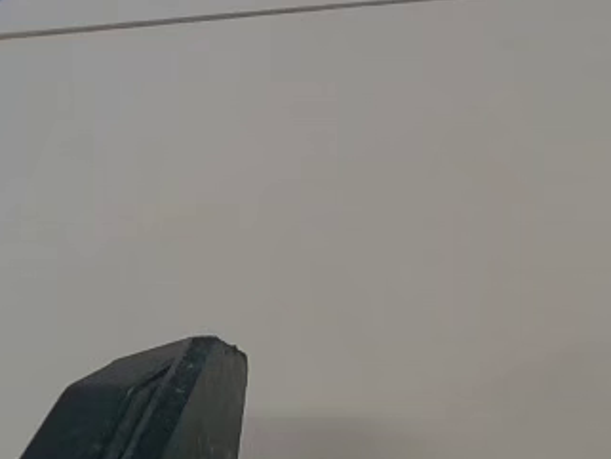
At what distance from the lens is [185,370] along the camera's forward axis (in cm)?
8.1

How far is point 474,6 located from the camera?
0.221 meters

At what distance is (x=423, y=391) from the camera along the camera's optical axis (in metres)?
0.112

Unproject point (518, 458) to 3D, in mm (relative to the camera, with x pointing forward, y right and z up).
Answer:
(99, 29, -32)

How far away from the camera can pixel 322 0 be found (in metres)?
0.246

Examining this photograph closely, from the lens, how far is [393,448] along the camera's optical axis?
0.105m

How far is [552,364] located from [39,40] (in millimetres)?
220

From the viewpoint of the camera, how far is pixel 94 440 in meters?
0.068

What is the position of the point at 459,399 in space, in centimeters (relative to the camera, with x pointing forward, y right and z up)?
(10.9, 2.3, -2.5)

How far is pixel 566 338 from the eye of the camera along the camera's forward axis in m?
0.112

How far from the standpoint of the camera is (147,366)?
3.23 inches

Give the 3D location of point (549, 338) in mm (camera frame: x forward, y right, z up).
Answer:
(113, 38, -17)

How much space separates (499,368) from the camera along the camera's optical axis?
0.111 metres
